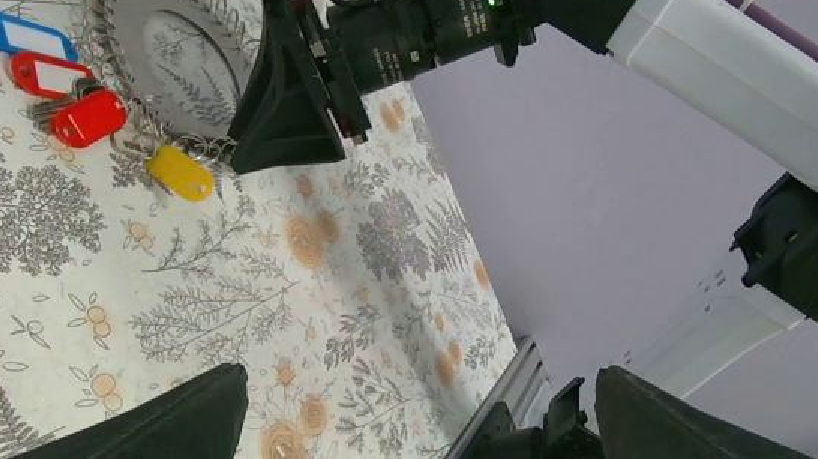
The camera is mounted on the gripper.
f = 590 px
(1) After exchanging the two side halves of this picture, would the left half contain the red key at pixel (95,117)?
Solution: no
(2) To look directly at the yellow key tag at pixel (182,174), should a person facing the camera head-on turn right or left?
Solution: right
